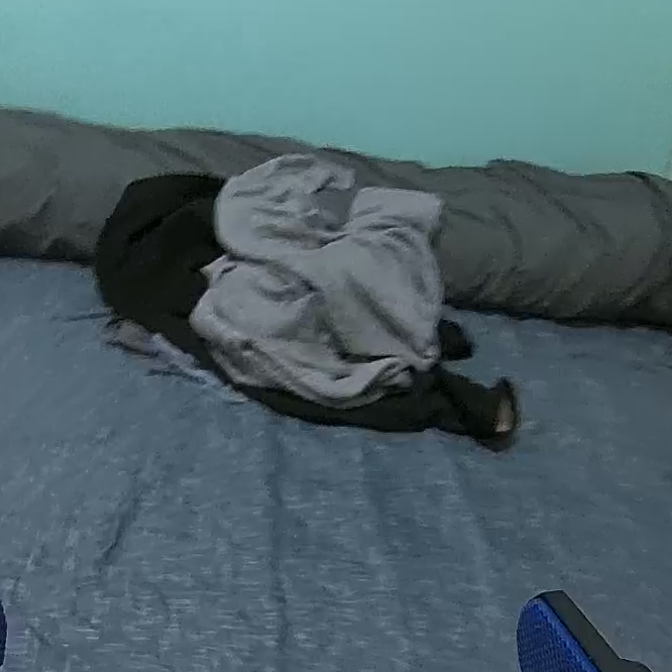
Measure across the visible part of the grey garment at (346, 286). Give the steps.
Actual span ≈ 31.8 cm
Endpoints: (220, 258), (441, 308)
Span in the image = sqrt((441 - 220)^2 + (308 - 258)^2) = 227 px
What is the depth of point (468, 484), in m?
0.657
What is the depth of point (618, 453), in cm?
73.2
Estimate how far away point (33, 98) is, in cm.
107.8
